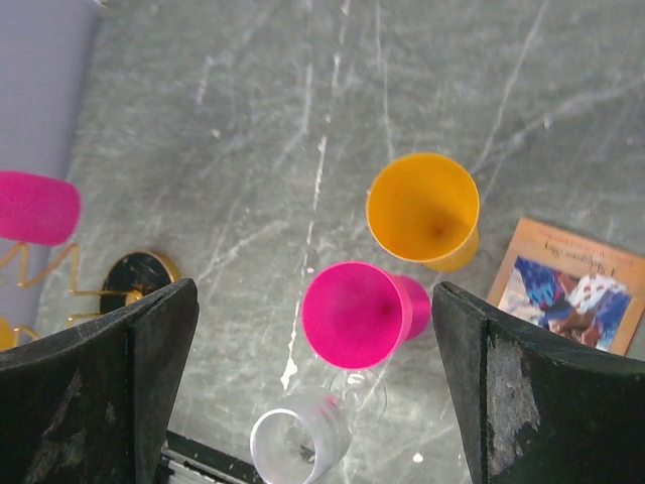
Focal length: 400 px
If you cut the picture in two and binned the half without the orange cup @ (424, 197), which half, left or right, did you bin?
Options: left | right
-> left
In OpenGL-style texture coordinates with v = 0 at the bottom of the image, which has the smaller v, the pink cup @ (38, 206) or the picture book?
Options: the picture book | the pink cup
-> the picture book
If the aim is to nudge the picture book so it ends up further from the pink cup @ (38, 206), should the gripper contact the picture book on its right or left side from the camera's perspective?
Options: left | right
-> left
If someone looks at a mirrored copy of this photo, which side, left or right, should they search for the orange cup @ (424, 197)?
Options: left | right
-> left
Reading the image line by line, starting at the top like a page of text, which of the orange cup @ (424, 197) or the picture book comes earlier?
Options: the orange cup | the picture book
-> the orange cup
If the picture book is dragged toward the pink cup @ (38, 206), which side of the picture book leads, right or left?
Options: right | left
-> left
